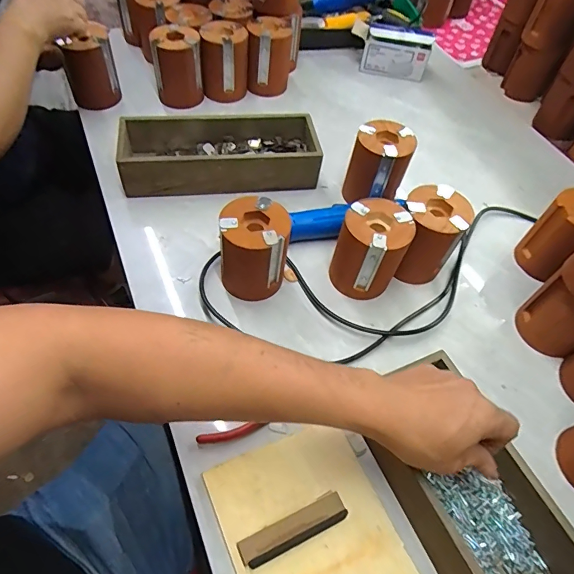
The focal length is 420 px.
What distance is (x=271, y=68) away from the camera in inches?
28.83

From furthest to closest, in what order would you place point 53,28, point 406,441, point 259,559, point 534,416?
1. point 53,28
2. point 534,416
3. point 259,559
4. point 406,441

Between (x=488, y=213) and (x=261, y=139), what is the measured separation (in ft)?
1.168

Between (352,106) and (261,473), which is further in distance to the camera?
(352,106)

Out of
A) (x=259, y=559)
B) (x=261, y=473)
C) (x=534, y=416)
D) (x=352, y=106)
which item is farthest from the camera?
(x=352, y=106)

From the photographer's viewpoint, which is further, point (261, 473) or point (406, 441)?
point (261, 473)

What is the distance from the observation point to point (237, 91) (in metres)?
0.732

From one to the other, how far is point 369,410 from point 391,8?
3.036ft

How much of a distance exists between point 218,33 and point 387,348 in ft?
1.847

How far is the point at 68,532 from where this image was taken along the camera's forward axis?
407 millimetres

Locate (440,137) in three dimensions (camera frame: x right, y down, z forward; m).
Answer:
(0.266, -0.259, 0.753)

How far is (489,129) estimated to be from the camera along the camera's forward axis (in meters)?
0.795

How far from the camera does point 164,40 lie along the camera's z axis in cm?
65.6

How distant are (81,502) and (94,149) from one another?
48.6 centimetres

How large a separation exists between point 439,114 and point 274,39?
1.076 ft

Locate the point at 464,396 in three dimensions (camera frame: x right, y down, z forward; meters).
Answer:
(0.134, 0.084, 0.322)

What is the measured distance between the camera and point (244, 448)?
0.421m

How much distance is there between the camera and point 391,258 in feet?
1.556

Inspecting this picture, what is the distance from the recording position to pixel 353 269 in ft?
1.619

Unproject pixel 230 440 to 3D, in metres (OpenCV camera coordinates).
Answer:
(-0.058, 0.157, 0.418)

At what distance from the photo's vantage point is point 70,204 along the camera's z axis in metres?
0.778

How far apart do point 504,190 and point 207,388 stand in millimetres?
624
